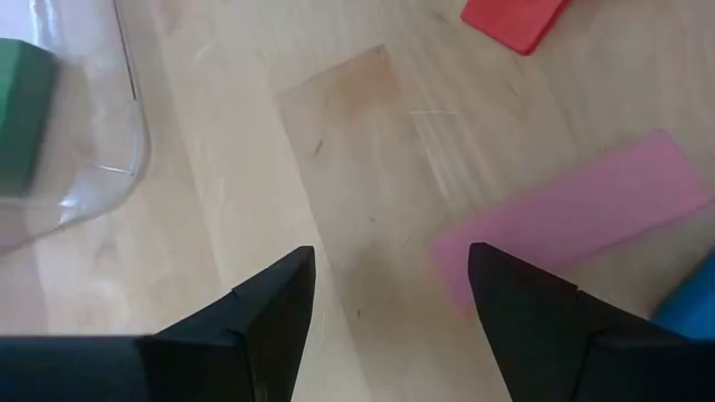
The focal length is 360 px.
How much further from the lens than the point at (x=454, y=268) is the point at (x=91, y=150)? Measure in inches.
1.8 in.

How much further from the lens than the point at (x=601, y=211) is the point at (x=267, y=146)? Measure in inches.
1.3 in.

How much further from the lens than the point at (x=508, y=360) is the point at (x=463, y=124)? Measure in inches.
1.6 in.

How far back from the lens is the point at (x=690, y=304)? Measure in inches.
3.9 in.

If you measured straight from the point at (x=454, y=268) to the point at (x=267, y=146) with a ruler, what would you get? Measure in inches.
3.4 in.

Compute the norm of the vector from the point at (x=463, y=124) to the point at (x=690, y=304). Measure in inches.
3.3 in.

